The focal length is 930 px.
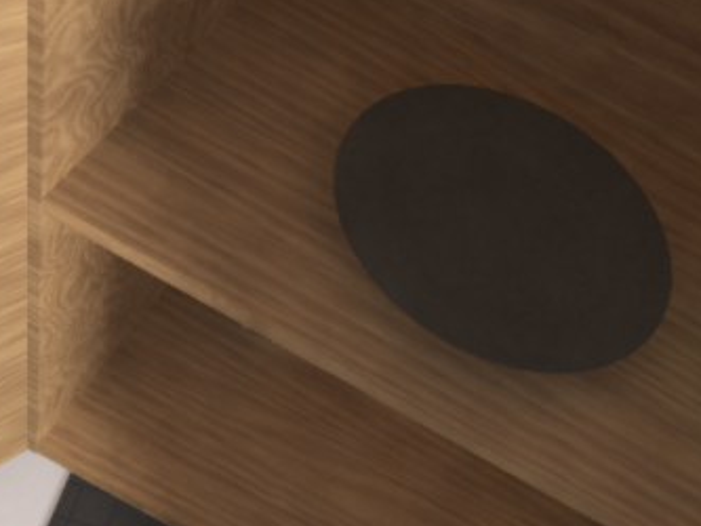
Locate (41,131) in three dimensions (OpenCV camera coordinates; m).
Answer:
(-0.103, -0.043, 0.322)

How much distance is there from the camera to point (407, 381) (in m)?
0.34

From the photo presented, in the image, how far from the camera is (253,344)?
580 mm

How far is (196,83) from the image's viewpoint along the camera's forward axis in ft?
1.33

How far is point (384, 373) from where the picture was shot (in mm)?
342

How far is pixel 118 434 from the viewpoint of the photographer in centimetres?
52.1

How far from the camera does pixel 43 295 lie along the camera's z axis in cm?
39.9

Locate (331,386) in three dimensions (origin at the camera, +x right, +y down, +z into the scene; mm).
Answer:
(-12, 77, 577)

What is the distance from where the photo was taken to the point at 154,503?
1.649ft

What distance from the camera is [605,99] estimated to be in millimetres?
466

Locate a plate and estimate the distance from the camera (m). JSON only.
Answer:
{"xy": [502, 228], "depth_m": 0.399}
